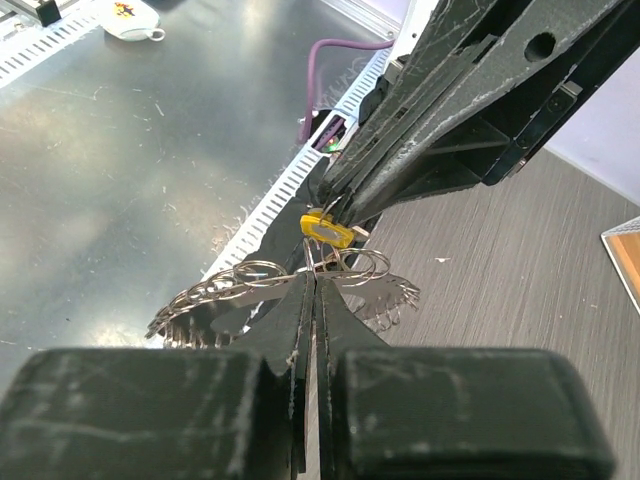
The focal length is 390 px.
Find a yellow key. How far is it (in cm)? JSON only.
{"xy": [323, 230], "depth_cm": 14.5}
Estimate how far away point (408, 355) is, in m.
0.03
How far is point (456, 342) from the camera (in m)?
0.48
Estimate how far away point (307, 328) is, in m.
0.10
